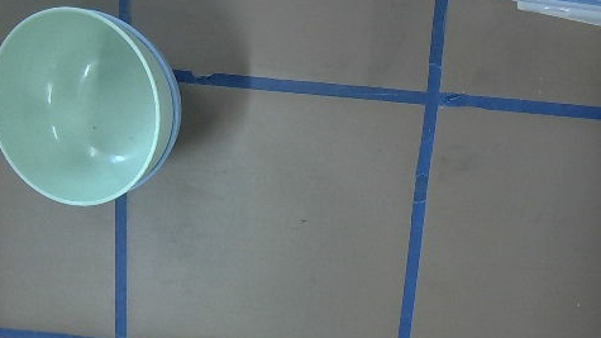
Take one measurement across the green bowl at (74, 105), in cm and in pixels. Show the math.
Real span ≈ 14.0 cm
Edge pixels: (13, 170), (146, 38)
Span in the image = √((146 − 13)² + (170 − 38)²) = 187 px
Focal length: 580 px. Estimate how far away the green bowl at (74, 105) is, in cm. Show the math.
Depth = focal length × real span ÷ span in the image = 580 × 14.0 ÷ 187 = 43.4 cm
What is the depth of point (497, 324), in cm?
49.7
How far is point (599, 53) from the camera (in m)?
0.451
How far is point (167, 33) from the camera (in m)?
0.461
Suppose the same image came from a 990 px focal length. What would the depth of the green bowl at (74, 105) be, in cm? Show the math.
Depth = focal length × real span ÷ span in the image = 990 × 14.0 ÷ 187 = 74.1 cm
